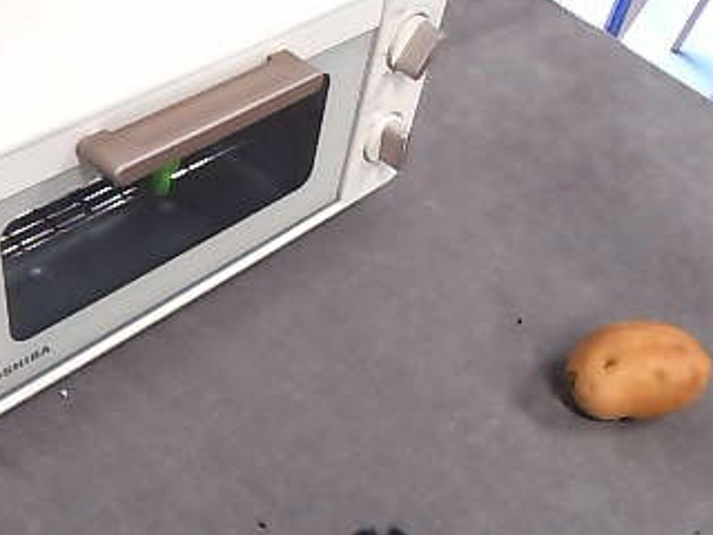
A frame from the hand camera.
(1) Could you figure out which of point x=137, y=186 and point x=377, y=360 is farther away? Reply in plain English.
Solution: Of the two, point x=137, y=186 and point x=377, y=360, the farther is point x=377, y=360.
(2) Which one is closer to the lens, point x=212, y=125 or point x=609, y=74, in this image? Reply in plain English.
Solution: Between point x=609, y=74 and point x=212, y=125, the nearer to the camera turns out to be point x=212, y=125.
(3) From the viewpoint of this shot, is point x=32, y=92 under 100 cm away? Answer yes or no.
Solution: Yes.
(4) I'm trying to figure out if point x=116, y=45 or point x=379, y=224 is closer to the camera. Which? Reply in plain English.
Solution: Of point x=116, y=45 and point x=379, y=224, the lower depth value goes to point x=116, y=45.
